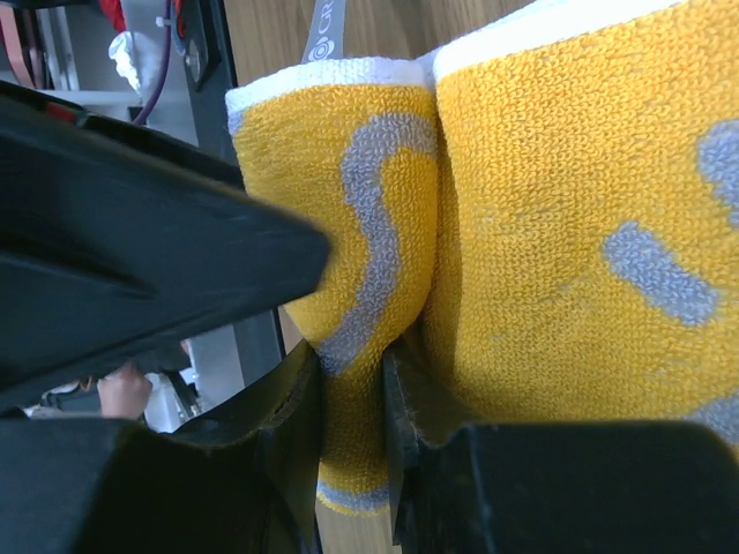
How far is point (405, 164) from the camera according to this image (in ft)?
0.345

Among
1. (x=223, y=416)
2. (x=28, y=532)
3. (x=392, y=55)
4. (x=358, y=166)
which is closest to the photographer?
(x=28, y=532)

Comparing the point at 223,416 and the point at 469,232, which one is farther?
the point at 469,232

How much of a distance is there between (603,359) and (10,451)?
0.324 feet

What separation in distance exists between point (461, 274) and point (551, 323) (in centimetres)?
2.4

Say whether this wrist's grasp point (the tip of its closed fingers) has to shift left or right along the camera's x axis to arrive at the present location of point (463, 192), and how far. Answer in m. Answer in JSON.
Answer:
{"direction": "right", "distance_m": 0.026}

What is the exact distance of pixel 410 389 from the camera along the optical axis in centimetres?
9.3

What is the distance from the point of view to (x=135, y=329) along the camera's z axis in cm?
9.0

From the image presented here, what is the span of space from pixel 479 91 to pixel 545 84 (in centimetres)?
1.3

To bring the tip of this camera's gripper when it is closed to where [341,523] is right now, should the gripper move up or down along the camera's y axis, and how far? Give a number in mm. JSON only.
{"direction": "down", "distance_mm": 132}

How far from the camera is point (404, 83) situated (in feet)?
0.337

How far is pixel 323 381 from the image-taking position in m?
0.108

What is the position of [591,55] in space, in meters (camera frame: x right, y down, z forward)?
(0.040, -0.041, 0.082)

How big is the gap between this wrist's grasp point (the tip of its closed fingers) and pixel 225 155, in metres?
0.251

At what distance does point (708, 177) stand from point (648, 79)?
0.065 ft

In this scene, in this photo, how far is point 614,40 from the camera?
0.080 metres

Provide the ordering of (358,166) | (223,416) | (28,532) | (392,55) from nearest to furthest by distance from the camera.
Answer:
(28,532), (223,416), (358,166), (392,55)

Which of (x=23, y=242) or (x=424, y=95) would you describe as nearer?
(x=23, y=242)

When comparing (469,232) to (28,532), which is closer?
(28,532)

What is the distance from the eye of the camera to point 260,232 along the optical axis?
0.087 metres

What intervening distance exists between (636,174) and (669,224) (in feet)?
0.035

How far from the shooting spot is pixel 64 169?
82 mm

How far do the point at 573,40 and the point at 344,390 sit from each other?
93 millimetres

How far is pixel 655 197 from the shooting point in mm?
83

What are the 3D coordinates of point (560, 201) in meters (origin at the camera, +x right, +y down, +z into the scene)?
(0.039, -0.016, 0.093)

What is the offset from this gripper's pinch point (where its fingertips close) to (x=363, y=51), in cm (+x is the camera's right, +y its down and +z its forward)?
(0.2, -9.9, 0.9)

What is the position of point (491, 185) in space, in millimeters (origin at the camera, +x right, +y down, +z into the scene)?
(26, -21, 99)
